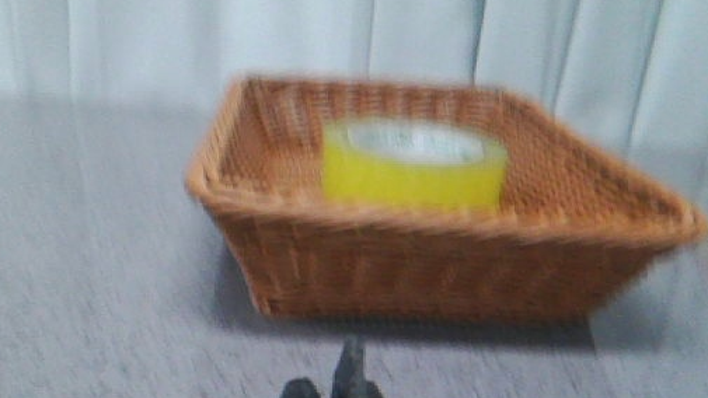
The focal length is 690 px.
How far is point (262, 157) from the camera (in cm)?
52.4
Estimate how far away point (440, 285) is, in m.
0.32
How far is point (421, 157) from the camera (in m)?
0.46
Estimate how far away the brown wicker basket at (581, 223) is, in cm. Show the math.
Real size ≈ 23.1 cm
Opposite edges: (193, 193), (700, 214)
Apparent size = √((700 - 193)² + (214 - 193)²) = 507 px
Depth = focal length × real size / apparent size = 690 × 23.1 / 507 = 31.4 cm
